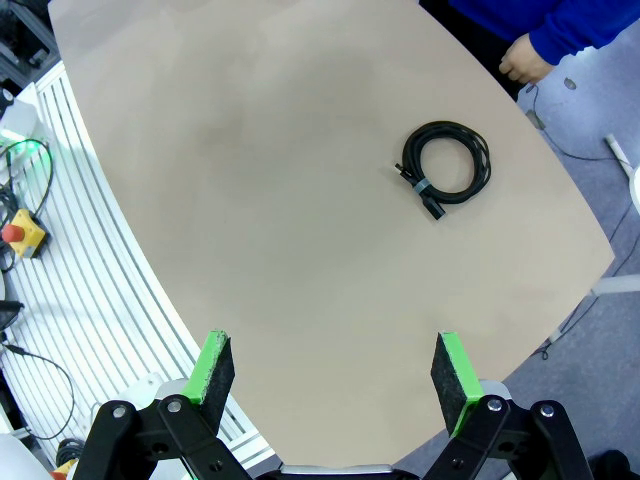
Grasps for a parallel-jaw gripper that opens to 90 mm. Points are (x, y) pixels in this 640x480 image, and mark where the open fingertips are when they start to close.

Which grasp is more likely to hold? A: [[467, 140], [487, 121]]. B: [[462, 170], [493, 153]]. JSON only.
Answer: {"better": "B", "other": "finger_hits_object"}

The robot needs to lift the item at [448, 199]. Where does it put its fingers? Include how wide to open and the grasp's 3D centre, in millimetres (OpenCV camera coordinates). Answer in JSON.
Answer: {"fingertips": [[405, 129], [430, 151]], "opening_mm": 47, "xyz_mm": [135, -152, 481]}

